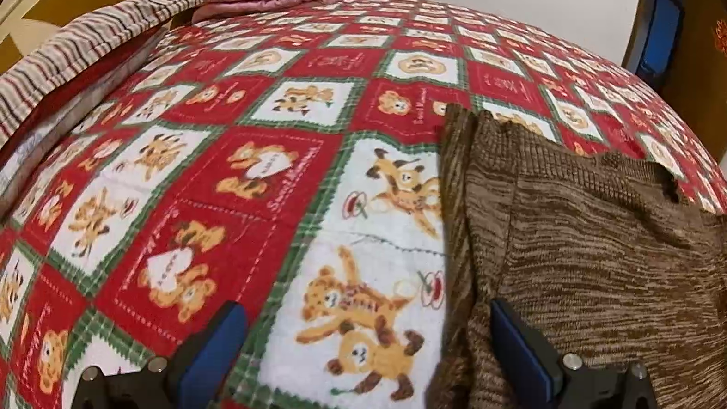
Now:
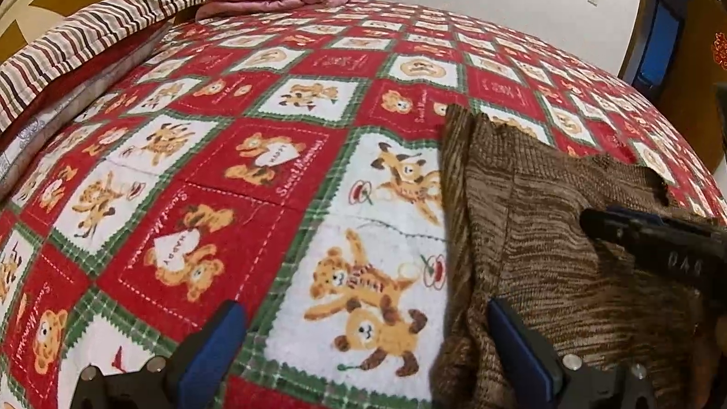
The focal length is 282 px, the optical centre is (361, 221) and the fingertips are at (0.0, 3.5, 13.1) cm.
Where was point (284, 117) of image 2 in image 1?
[277, 123]
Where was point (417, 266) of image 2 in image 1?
[414, 284]
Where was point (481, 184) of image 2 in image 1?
[482, 190]
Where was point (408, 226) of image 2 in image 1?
[405, 239]
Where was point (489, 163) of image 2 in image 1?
[491, 165]
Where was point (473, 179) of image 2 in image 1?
[474, 185]
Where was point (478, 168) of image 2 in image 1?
[479, 172]
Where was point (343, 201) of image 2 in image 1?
[336, 215]
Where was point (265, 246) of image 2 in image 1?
[257, 265]
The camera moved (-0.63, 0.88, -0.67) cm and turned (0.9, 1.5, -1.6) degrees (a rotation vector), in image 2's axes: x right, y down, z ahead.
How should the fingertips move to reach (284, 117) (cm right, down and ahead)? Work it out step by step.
Same point in image 1: (277, 123)
Lens distortion: small
Without the rotation = (277, 123) rotated by (-0.9, -1.5, 1.6) degrees = (272, 125)
Parallax in x = 272 − 284 = -12 px
Pixels from centre = 272 − 361 = -89 px
Depth = (focal length × move right − pixels from centre × move ahead) ÷ parallax = (282 × (-0.63) − (-89) × (-0.67)) ÷ (-12) = (-177.66 − 59.63) ÷ (-12) = -237.29 ÷ (-12) = 19.8 cm
Right of the camera ≈ -5.8 cm
Down from the camera ≈ -7.9 cm
From the fingertips = (right, down, depth) − fingertips = (-5.8, -7.9, 19.8) − (0.0, 3.5, 13.1) = (-5.8, -11.4, 6.7) cm
Between the fingers? no
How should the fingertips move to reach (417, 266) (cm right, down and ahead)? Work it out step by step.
Same point in image 1: (414, 284)
Lens distortion: small
Without the rotation = (414, 284) rotated by (-0.9, -1.5, 1.6) degrees = (405, 290)
Parallax in y = 290 − 266 = 24 px
Pixels from centre = 290 − 221 = 69 px
Depth = (focal length × move down − pixels from centre × move ahead) ÷ parallax = (282 × 0.88 − 69 × (-0.67)) ÷ 24 = (248.16 − (-46.23)) ÷ 24 = 294.39 ÷ 24 = 12.3 cm
Right of the camera = (x − centre x) × depth ÷ focal length = (417 − 361) × 12.3 ÷ 282 = 2.4 cm
Down from the camera = (y − centre y) × depth ÷ focal length = (266 − 221) × 12.3 ÷ 282 = 2.0 cm
From the fingertips = (right, down, depth) − fingertips = (2.4, 2.0, 12.3) − (0.0, 3.5, 13.1) = (2.4, -1.5, -0.8) cm
Between the fingers? maybe
